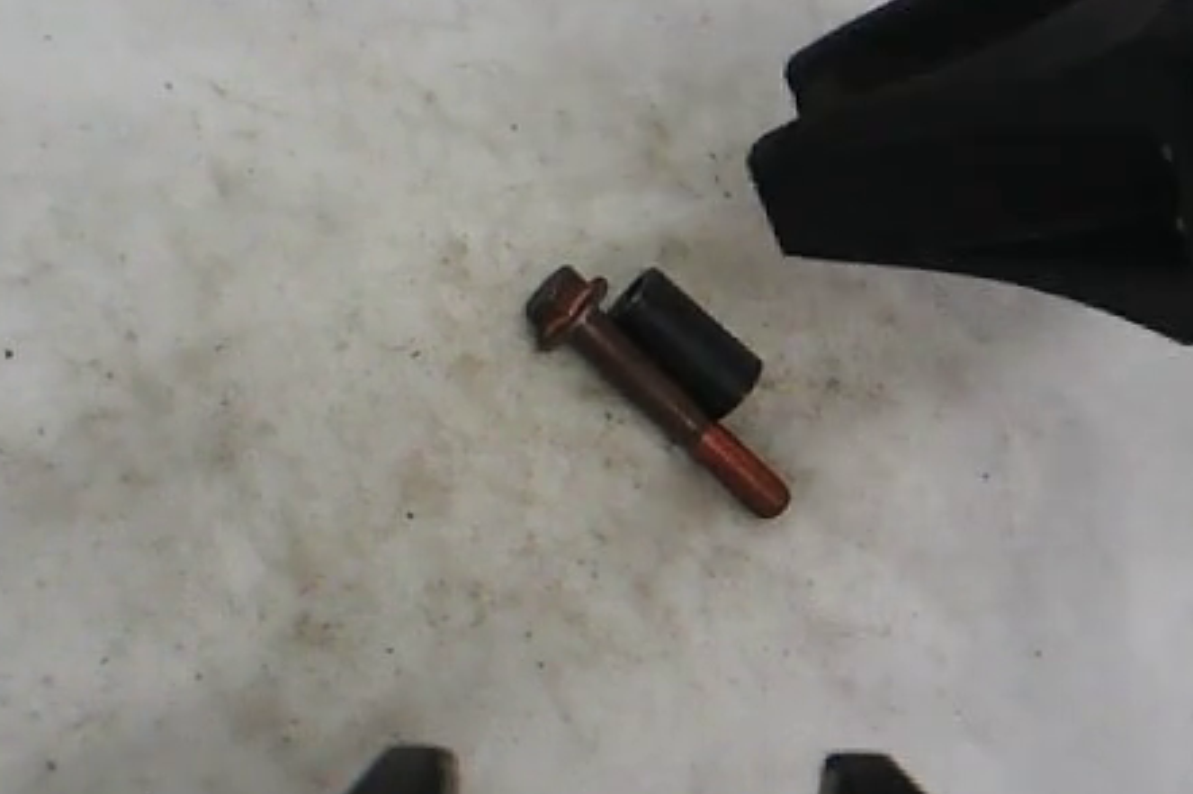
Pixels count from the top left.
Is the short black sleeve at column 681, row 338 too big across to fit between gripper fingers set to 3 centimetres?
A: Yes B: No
B: No

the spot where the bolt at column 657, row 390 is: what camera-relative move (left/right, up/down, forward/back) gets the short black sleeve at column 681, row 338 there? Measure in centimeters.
Left: 0.5 centimetres, down: 1.1 centimetres and back: 0.1 centimetres

